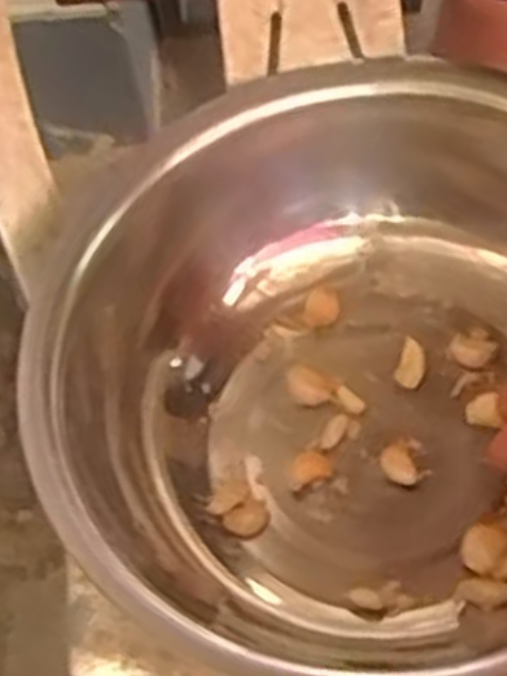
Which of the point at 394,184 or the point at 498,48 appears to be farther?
the point at 498,48

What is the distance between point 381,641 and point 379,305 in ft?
0.740

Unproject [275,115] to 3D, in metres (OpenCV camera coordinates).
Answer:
(0.013, -0.127, 0.650)

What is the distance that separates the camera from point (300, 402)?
688 mm

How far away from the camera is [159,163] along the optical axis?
0.658 m

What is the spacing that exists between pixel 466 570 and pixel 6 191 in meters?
0.338

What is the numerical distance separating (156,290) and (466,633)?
0.261m

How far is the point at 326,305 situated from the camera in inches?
28.35

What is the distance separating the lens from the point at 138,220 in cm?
63.7

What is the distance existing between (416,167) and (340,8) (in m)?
0.101

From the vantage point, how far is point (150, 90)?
1.301 meters

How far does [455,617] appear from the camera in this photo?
0.604 metres

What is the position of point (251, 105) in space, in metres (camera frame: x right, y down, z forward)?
(-0.001, -0.134, 0.657)

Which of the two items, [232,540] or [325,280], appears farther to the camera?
[325,280]

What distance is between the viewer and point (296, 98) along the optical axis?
2.139 ft

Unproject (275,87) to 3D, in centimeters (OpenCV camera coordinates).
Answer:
(1.3, -14.5, 66.0)

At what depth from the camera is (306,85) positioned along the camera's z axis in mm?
658

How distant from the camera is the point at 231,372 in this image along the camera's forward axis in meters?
0.711

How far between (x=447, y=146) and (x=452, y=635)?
0.274 m

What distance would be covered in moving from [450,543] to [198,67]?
771 mm
